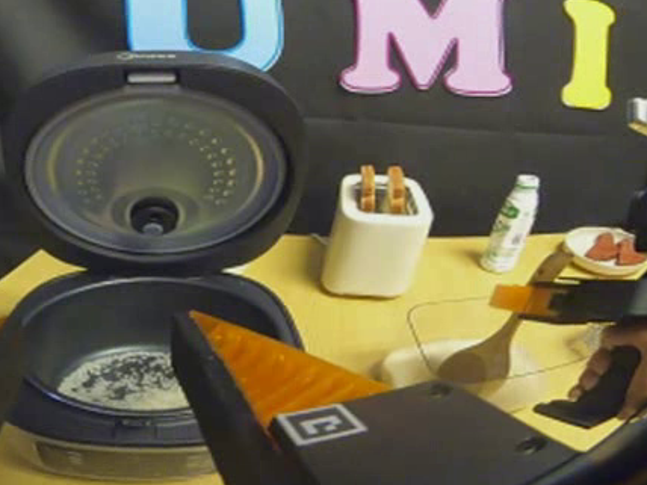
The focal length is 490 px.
Straight-line distance, the point at (167, 464) to the point at (297, 14)?
1. 70.5 inches
2. 32.1 inches
-> 2
Okay, how far behind the point at (167, 464) does the point at (363, 73) sit?
1. 22.0 inches
2. 37.1 inches
-> 1
which of the point at (133, 160) and the point at (224, 383) does the camera see from farther away
1. the point at (133, 160)
2. the point at (224, 383)
-> 1
Camera-to-point at (297, 14) range?
1. 102.9 inches
2. 69.3 inches
3. 46.7 inches
4. 31.4 inches
-> 4
Which one's nearer, the point at (290, 272) or the point at (337, 171)?
1. the point at (290, 272)
2. the point at (337, 171)
-> 1
What's the straight distance from the point at (290, 272) over to the point at (133, 160)?
1. 27.1 inches
2. 16.3 inches
-> 2
Q: distance between the point at (224, 383) and the point at (337, 171)?
1. 33.3 inches
2. 19.0 inches
-> 1
